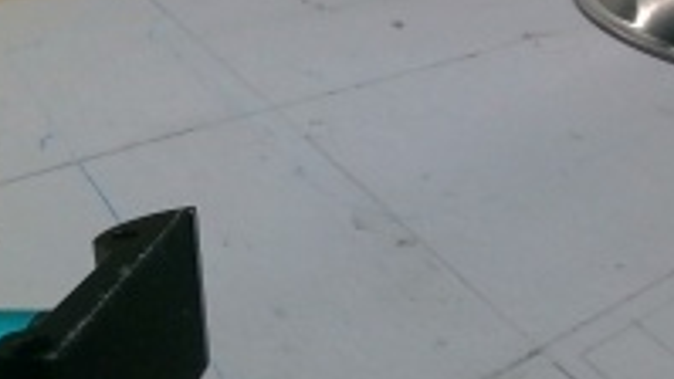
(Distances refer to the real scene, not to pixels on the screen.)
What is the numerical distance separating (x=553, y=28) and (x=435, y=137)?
0.363ft

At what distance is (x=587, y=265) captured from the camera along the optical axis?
0.628 feet

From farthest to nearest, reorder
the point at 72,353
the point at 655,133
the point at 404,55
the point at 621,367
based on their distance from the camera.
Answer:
the point at 404,55 → the point at 655,133 → the point at 621,367 → the point at 72,353

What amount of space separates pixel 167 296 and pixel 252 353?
0.254 ft

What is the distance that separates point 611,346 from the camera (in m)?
0.168

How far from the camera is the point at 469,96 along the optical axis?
26.5 cm

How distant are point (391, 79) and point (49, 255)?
0.446 ft

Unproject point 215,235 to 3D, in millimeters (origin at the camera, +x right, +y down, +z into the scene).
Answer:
(-32, 12, 198)

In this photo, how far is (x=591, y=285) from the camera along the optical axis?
0.185m

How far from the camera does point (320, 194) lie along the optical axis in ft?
0.699

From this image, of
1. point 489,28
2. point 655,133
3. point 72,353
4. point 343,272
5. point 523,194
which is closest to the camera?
point 72,353

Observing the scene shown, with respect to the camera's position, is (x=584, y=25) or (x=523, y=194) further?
(x=584, y=25)

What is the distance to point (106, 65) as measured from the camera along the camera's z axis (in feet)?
0.898

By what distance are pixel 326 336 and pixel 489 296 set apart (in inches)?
1.68

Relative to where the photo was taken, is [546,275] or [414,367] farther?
[546,275]

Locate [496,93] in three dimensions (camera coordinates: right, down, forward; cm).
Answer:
(5.9, -3.5, 26.7)

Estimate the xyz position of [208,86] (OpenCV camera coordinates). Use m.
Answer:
(-0.044, -0.036, 0.264)

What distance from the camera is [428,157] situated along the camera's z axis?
23.1 centimetres

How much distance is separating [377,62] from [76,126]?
11.1cm

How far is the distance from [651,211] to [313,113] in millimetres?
113

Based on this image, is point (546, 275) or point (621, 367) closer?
point (621, 367)

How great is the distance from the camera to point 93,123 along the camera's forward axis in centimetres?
24.1

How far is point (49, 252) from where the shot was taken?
0.191m
